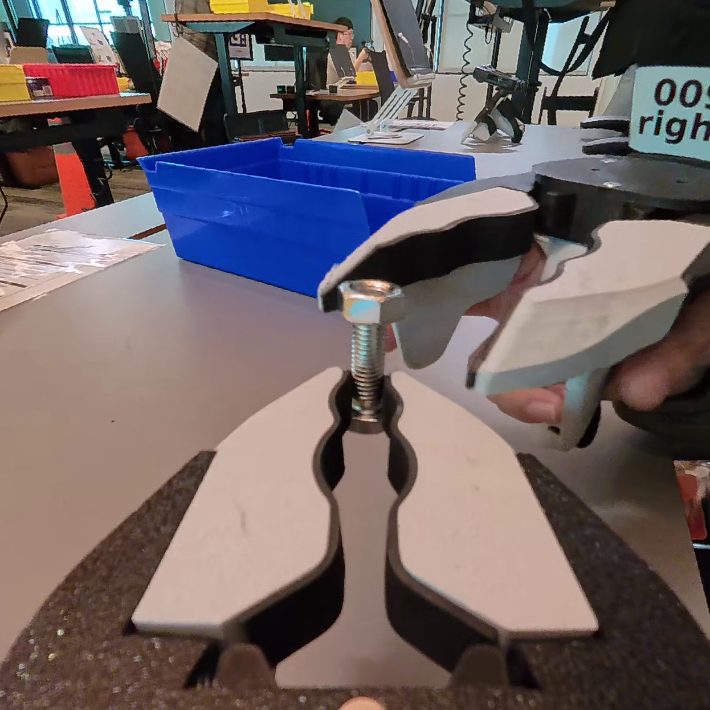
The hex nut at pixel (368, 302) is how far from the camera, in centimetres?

12.0 cm.

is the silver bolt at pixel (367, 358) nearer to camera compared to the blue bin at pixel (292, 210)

Yes.

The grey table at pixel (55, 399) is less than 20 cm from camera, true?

No.

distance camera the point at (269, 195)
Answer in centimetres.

41.9 cm.

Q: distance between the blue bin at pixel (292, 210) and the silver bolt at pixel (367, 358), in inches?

12.4 in.

